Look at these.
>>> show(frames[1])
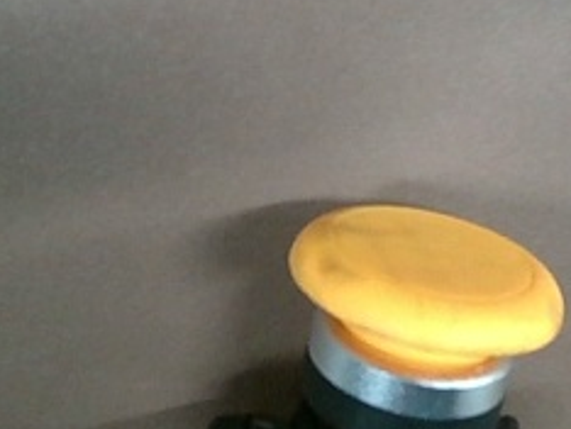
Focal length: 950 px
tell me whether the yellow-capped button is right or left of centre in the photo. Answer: Right
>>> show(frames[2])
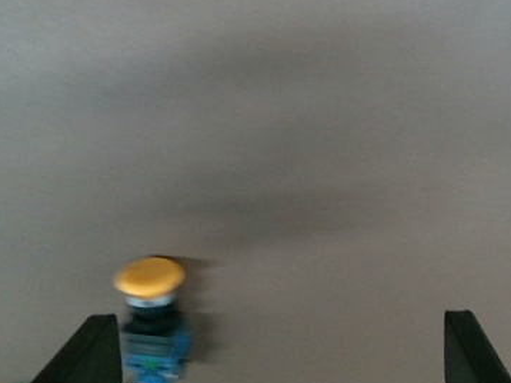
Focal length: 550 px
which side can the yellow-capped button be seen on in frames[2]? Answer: Left
